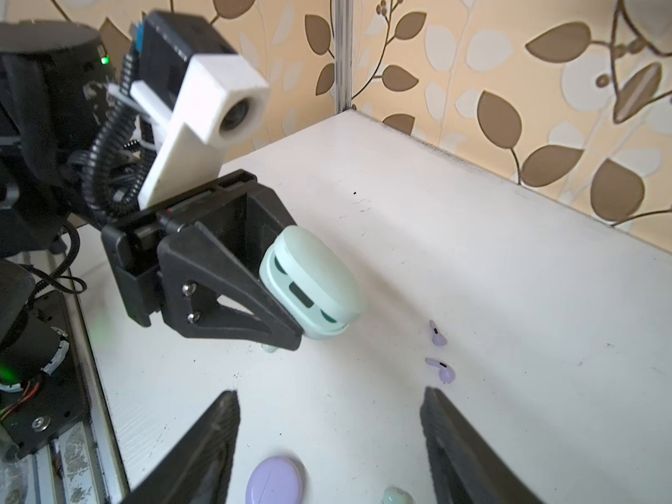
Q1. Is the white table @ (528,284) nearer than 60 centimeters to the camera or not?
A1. yes

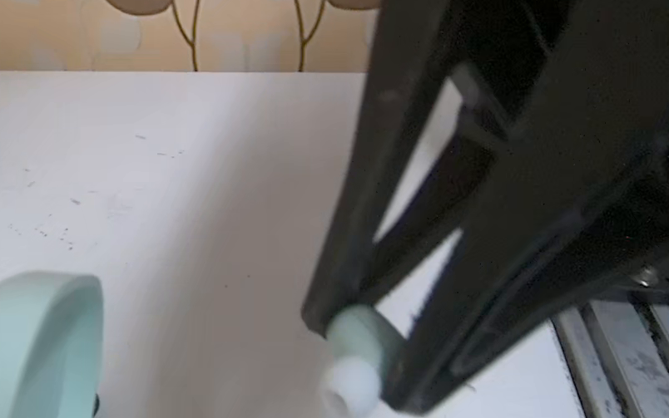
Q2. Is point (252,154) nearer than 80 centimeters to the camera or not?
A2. yes

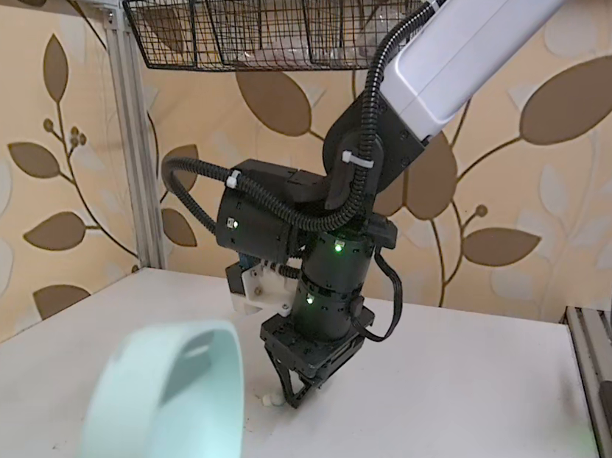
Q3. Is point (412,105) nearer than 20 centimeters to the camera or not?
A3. no

